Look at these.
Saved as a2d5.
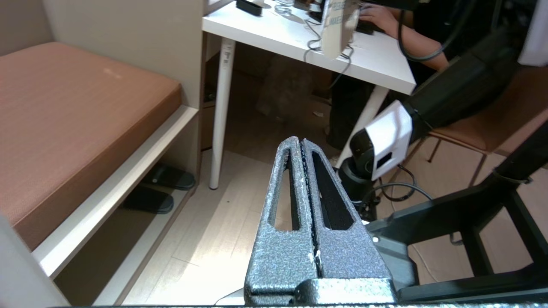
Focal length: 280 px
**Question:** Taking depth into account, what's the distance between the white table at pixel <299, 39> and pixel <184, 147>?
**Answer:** ~23 inches

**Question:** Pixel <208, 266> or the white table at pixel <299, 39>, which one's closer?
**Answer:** The white table at pixel <299, 39>

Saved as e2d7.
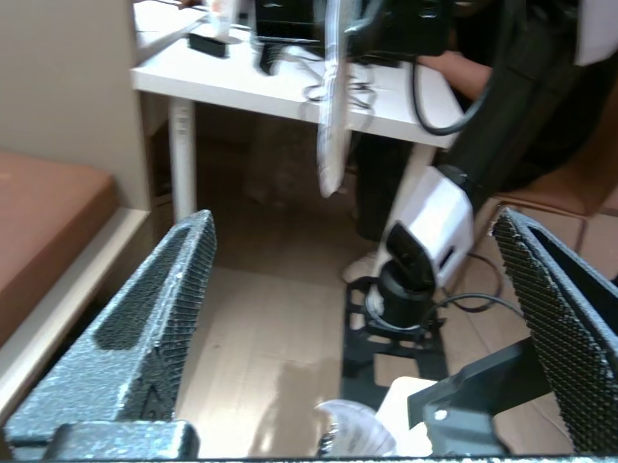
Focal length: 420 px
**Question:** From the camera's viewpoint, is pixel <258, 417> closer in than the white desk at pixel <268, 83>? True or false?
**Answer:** False

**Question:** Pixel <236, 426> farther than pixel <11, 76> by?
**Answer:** ~9 inches

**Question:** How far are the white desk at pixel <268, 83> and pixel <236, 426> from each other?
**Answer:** ~30 inches

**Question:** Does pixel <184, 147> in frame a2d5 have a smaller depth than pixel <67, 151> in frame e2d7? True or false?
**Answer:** False

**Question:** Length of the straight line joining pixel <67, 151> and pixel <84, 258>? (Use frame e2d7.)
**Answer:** ~9 inches

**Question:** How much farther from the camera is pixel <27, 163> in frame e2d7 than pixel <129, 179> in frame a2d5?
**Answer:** 5 inches

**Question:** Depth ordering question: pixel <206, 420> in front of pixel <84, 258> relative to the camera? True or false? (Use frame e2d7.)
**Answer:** False

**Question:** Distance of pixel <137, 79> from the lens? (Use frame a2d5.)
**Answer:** ~32 inches

